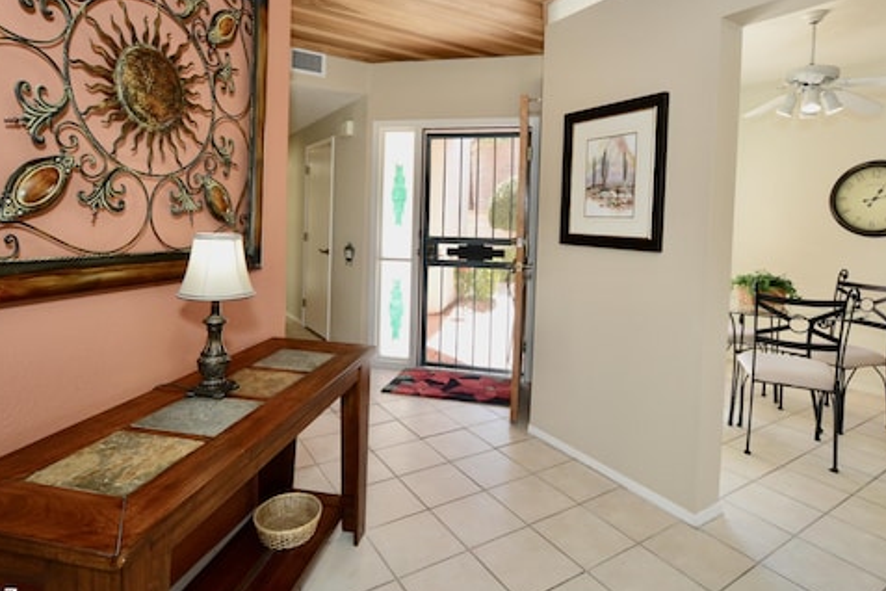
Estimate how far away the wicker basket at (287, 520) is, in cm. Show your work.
Opposite edges: (251, 517), (322, 517)
True size ≈ 25.8 cm
Apparent size = 322 − 251 = 71 px
Focal length ≈ 470 px
Depth = focal length × true size / apparent size = 470 × 25.8 / 71 = 170.8 cm
